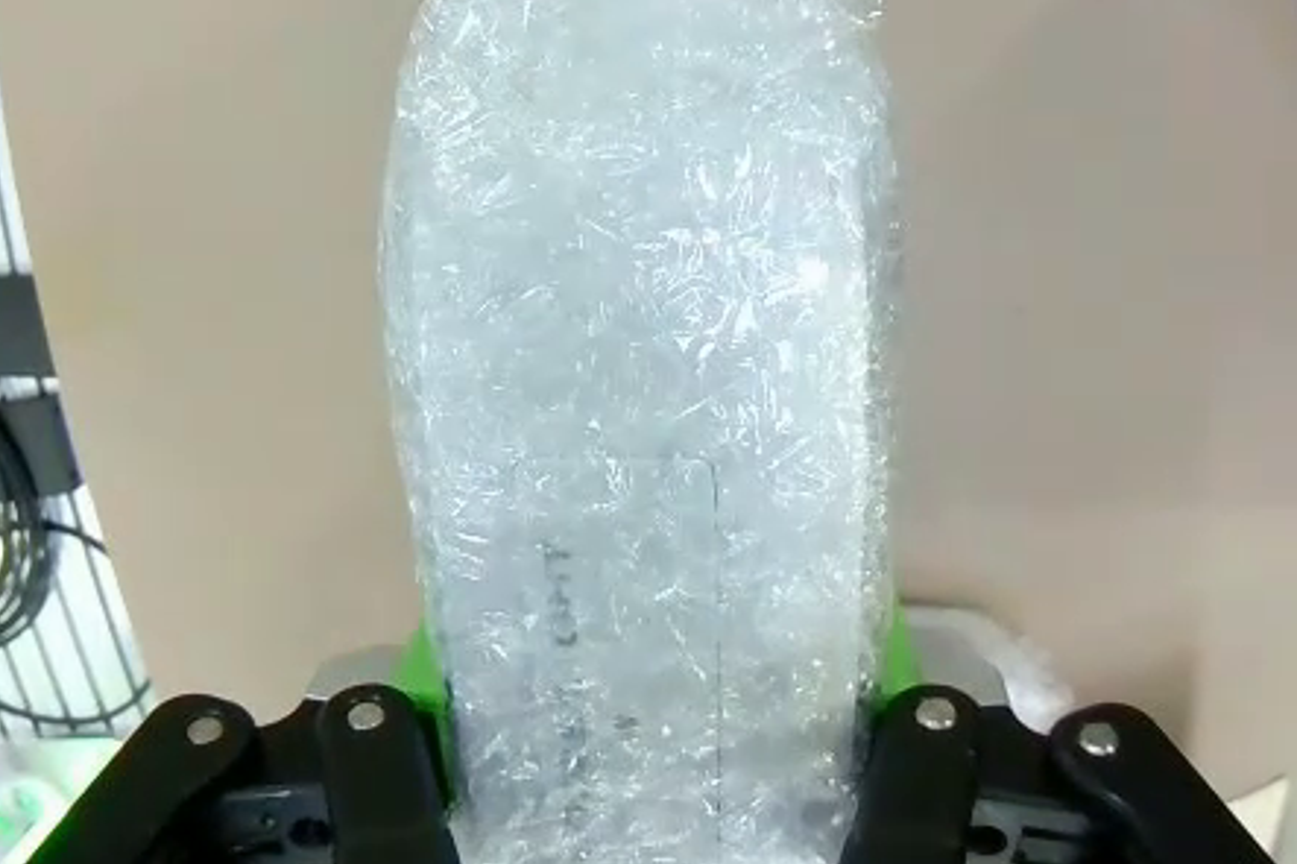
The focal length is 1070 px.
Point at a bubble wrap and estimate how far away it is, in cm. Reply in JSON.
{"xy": [642, 238], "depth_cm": 9.4}
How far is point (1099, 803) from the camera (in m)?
0.083
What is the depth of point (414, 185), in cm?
9.7
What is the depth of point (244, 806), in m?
0.093
